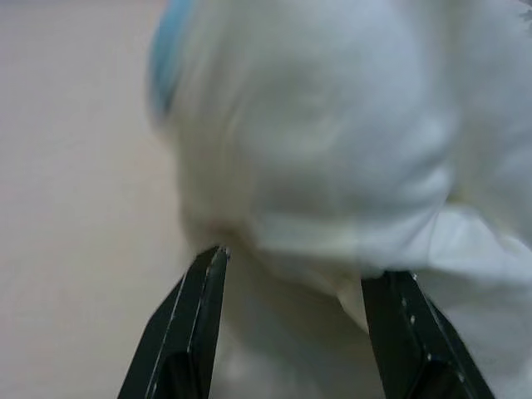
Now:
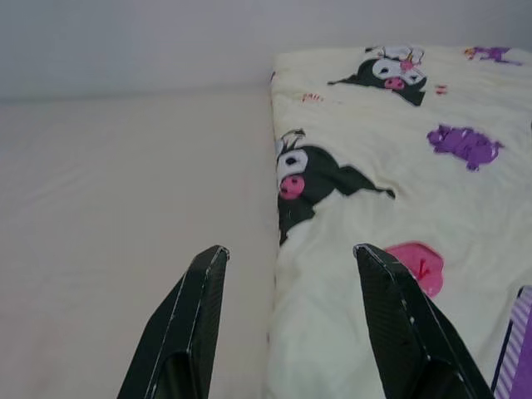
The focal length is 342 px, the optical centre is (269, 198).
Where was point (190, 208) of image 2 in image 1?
[85, 119]
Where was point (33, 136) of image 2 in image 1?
out of view
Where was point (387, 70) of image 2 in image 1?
out of view
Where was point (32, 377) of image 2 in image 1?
out of view
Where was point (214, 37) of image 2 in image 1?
out of view
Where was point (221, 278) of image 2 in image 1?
on the gripper
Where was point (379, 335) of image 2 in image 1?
on the gripper
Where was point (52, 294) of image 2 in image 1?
out of view
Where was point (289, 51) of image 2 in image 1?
out of view
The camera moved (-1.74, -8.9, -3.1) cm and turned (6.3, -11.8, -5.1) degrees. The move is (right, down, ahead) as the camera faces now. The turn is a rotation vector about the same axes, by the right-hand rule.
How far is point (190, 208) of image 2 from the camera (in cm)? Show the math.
Match in image 1: (85, 119)
Lens distortion: small
With the camera's turn undone = (85, 119) rotated by (-6.3, 11.8, 5.1) degrees = (176, 151)
Parallax in y = 151 - 208 = -57 px
Pixels from centre = 151 - 198 = -47 px
Depth = (focal length * move down - pixels from centre * move ahead) / parallax = (342 * (-8.9) - (-47) * (-3.1)) / (-57) = (-3043.8 - 145.7) / (-57) = -3189.5 / (-57) = 56.0 cm
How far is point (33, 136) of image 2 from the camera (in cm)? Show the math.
Match in image 1: out of view, so can't triangulate
Depth by eye: about 81.0 cm
